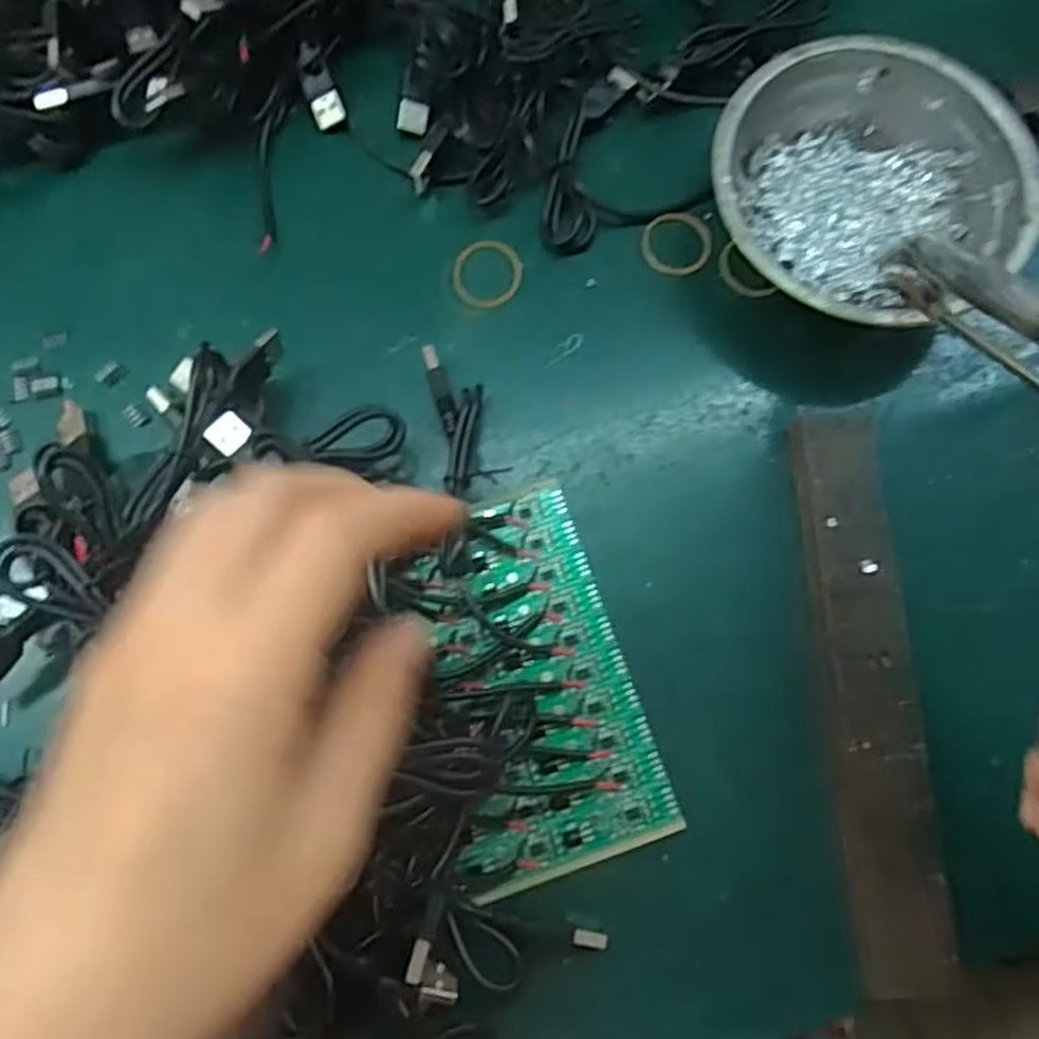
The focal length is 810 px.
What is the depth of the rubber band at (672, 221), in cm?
35.5
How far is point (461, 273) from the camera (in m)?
0.348
